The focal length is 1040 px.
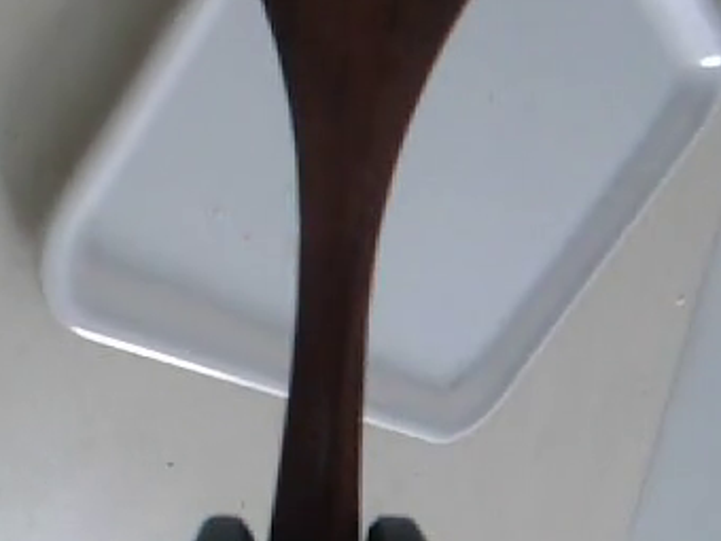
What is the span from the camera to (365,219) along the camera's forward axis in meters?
0.106

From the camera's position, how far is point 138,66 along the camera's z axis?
24.5 cm

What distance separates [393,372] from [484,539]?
192mm

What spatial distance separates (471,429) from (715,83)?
17.1 centimetres

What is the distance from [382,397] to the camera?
0.393 m

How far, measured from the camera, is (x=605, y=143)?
16.19 inches

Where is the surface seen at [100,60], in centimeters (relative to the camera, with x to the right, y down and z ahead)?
(-6.0, -4.8, 24.0)

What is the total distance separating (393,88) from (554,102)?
27.5 centimetres

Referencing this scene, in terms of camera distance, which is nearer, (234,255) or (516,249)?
(234,255)

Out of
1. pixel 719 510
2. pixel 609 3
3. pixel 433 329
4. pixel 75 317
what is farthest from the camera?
pixel 719 510

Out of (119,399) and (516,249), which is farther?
(516,249)

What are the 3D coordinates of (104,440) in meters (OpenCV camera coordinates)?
(-0.077, 0.051, 0.308)

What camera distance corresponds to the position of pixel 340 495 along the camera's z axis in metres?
0.101

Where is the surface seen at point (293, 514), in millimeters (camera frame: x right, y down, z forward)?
(-7, 24, 101)

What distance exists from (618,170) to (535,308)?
0.213 feet

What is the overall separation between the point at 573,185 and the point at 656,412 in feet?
0.838

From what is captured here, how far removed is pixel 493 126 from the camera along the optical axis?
355 mm

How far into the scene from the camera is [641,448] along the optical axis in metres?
0.639

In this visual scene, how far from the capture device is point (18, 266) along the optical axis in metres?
0.254

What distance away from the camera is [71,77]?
23.7 centimetres

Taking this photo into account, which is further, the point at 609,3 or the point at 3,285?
the point at 609,3

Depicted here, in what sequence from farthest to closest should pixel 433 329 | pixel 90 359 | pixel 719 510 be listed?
pixel 719 510
pixel 433 329
pixel 90 359
